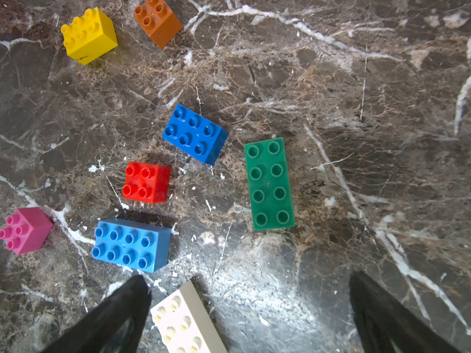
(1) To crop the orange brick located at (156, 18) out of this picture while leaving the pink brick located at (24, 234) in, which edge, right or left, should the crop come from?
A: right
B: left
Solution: A: right
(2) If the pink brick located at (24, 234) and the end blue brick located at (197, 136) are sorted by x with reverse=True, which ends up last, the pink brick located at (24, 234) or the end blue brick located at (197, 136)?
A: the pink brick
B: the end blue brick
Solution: A: the pink brick
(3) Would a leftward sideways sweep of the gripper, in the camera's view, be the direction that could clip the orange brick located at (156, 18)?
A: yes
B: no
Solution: A: yes
